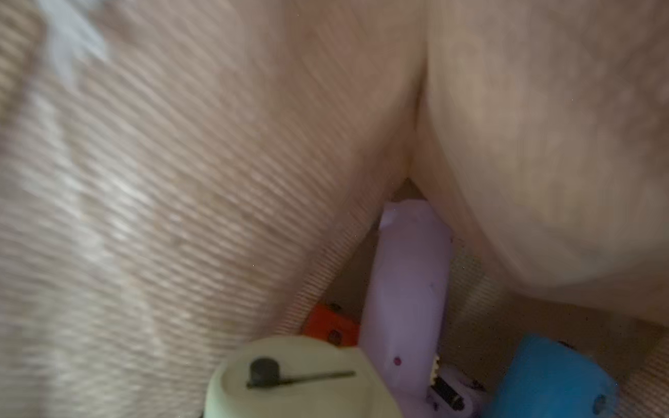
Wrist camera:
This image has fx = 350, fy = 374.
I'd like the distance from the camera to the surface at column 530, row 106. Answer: Depth: 7.0 cm.
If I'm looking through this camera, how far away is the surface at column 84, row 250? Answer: It's roughly 5.8 cm from the lens.
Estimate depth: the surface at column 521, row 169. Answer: 7.7 cm, roughly.
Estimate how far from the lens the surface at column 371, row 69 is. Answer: Estimated at 7.8 cm.
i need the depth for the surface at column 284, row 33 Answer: 6.5 cm from the camera.
